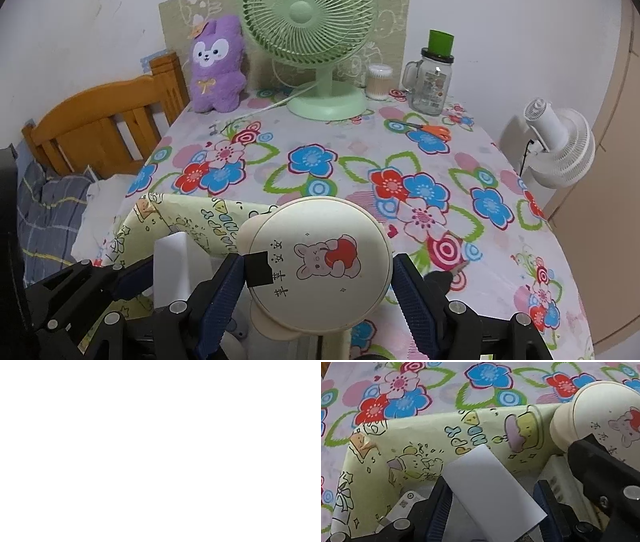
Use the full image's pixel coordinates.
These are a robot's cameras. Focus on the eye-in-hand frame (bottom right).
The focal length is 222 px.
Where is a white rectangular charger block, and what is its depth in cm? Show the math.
Position in the image: (494, 500)
Edges: (468, 513), (514, 478)
Apparent size = sqrt((514 - 468)^2 + (513 - 478)^2) = 58 px
Physical size: about 2.5 cm
Depth = focal length * physical size / apparent size = 222 * 2.5 / 58 = 9.6 cm
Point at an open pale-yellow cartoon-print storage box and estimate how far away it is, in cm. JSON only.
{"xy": [431, 440], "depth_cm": 16.1}
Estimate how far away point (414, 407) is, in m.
0.300
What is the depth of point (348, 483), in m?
0.119
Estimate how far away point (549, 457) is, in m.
0.197
